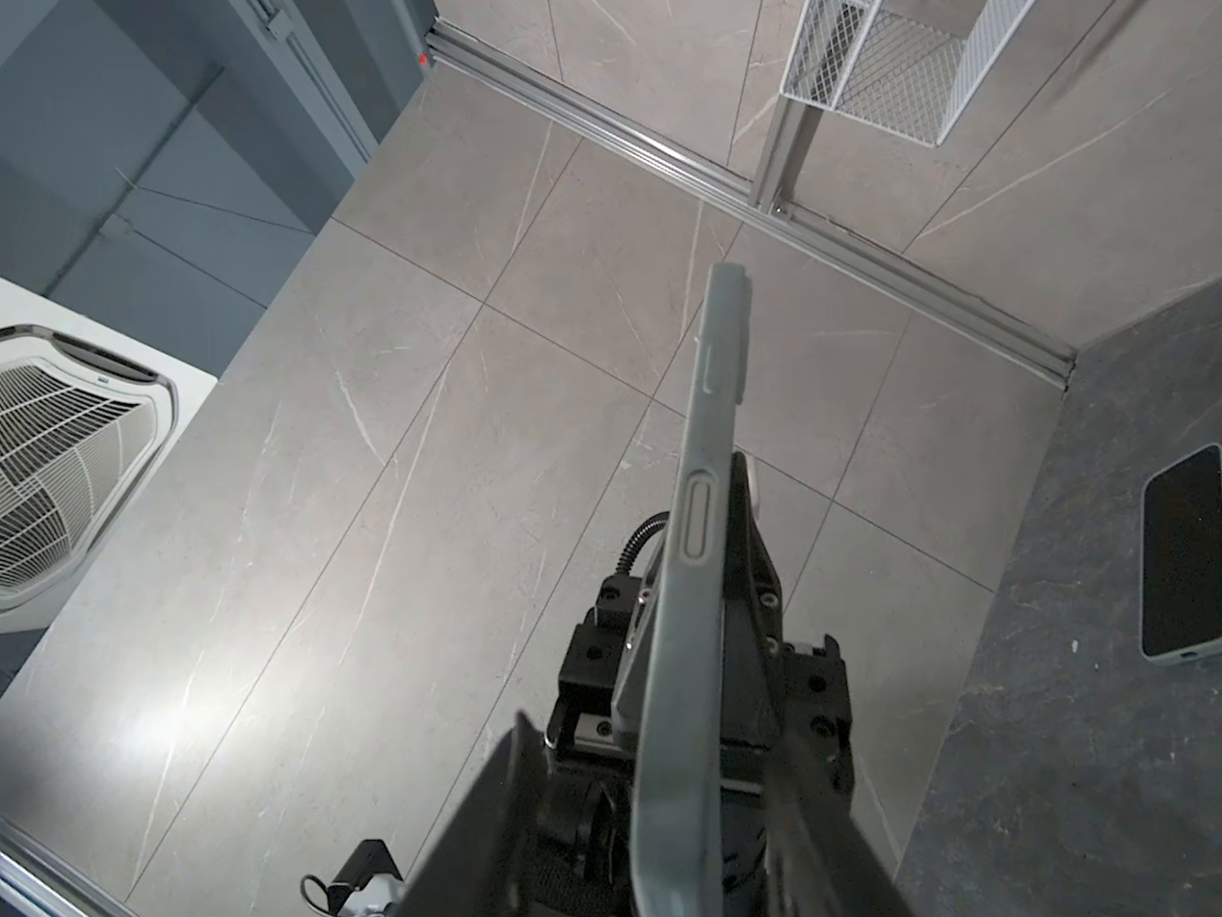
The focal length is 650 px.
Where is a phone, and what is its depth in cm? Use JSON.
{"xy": [1194, 592], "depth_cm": 43.1}
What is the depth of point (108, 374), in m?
1.961
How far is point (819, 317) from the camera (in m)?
0.851
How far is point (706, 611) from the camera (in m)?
0.108
